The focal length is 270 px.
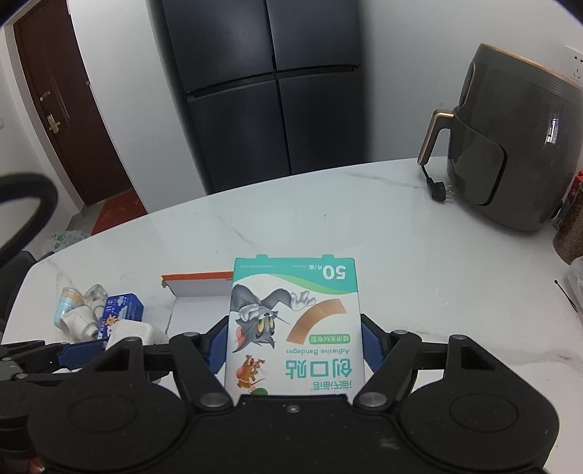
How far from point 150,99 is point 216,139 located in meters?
0.359

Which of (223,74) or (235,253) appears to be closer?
(235,253)

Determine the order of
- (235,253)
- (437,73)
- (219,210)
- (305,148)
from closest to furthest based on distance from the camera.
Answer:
(235,253), (219,210), (437,73), (305,148)

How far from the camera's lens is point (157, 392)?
0.055 m

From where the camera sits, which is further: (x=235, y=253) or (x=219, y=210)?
(x=219, y=210)

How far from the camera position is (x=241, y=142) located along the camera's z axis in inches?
45.45

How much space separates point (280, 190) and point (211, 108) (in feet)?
2.552

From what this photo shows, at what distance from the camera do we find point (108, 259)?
0.447m

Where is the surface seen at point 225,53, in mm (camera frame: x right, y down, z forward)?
(-267, -811, 847)

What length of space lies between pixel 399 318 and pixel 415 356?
0.822 feet

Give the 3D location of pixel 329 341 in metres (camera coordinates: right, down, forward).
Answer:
(0.017, 0.037, 0.117)

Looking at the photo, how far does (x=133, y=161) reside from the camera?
41.29 inches

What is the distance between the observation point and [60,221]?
5.347 feet

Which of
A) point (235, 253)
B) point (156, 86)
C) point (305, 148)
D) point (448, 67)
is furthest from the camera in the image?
point (305, 148)

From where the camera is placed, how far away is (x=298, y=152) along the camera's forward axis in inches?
49.54

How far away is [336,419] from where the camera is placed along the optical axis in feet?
0.166

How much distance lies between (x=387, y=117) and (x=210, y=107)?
770 mm

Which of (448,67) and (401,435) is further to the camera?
(448,67)

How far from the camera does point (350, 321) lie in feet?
0.401

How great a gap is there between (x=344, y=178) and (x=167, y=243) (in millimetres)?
350

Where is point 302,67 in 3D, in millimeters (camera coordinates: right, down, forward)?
(43, -803, 961)

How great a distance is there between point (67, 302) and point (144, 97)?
93.4 centimetres

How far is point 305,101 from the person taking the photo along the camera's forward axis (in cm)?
107.0
